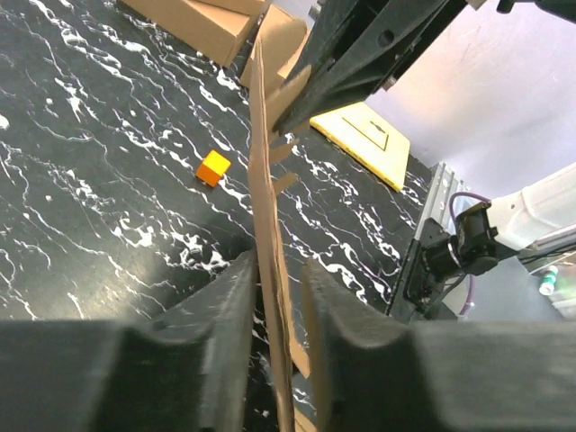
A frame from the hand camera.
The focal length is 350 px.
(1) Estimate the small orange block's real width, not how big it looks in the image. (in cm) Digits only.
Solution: 3
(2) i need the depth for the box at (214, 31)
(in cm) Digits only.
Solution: 53
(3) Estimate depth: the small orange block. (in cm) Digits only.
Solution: 44
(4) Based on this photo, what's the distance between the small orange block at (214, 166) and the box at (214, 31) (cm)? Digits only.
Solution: 23
